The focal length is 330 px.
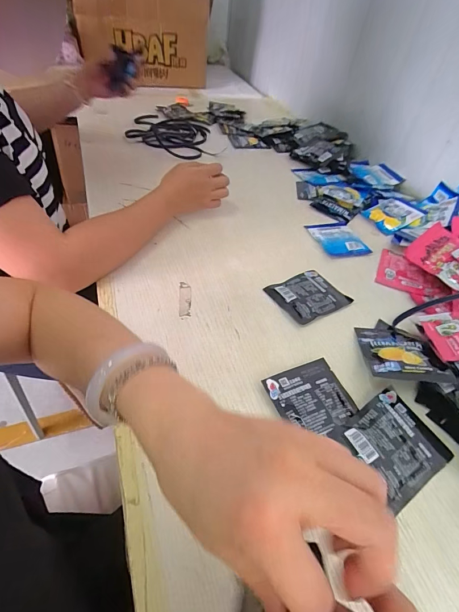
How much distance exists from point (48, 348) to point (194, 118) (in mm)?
971

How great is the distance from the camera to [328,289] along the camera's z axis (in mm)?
505

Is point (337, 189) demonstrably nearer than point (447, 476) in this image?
No

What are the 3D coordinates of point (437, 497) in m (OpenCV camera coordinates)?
(0.199, 0.184, 0.313)

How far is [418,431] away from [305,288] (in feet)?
0.773

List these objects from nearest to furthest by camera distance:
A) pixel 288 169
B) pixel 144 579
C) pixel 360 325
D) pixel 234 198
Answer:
pixel 144 579
pixel 360 325
pixel 234 198
pixel 288 169

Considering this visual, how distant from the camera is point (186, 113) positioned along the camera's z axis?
1.028 m

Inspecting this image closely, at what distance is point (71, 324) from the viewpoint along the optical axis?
0.886ft

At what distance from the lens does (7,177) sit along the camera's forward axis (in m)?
0.408

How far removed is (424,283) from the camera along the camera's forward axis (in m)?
0.533

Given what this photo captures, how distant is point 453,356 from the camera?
396mm

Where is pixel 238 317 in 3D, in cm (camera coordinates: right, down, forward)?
(1.2, 1.5, 45.3)

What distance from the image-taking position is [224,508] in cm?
14.7

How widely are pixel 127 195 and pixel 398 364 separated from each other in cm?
62.0

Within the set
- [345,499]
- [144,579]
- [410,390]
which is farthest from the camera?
[410,390]

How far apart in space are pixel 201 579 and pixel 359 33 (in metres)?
1.161

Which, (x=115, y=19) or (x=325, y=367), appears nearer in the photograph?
(x=325, y=367)

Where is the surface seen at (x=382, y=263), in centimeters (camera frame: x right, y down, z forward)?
(26.5, -7.3, 56.5)

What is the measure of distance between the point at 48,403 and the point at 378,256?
3.461ft

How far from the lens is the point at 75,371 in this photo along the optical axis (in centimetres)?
26.5

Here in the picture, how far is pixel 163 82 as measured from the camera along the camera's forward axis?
4.159 ft

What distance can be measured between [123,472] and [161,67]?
1.355 m
